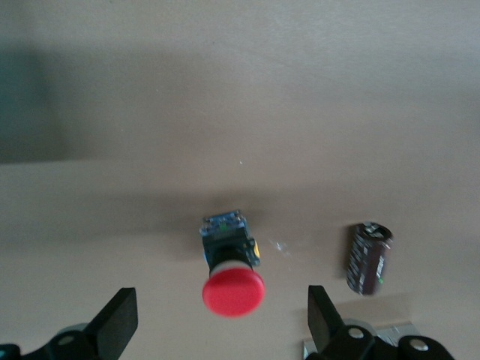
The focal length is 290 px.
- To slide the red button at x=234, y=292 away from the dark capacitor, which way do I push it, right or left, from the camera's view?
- Left.
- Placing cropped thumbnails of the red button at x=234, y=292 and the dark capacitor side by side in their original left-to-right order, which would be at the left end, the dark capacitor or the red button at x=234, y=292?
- The red button.
